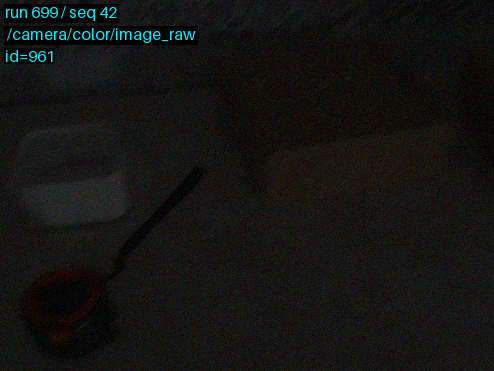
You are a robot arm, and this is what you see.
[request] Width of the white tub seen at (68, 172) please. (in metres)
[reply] 0.091
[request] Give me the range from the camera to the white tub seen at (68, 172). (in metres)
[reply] 0.390
